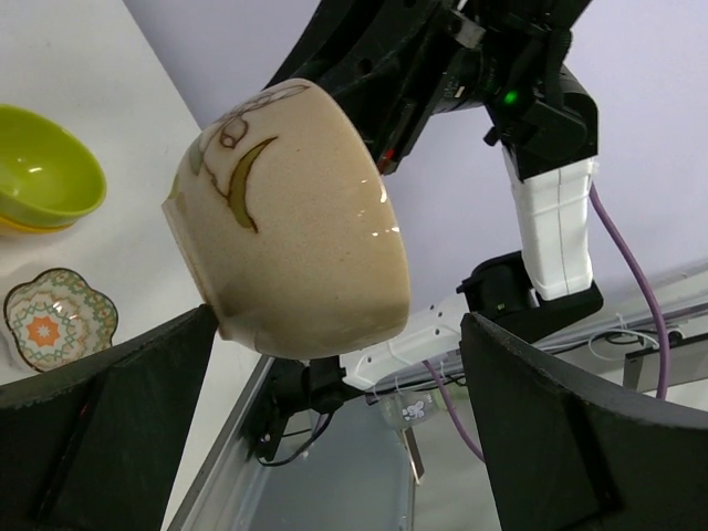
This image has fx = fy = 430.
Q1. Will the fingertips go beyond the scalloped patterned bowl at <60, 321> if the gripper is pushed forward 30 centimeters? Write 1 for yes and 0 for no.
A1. 1

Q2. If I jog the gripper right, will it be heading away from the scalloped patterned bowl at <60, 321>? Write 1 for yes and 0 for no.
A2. 1

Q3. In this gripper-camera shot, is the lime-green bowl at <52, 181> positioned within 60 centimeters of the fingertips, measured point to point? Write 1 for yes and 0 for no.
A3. 1

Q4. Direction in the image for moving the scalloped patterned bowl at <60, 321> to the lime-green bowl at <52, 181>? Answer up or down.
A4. Up.

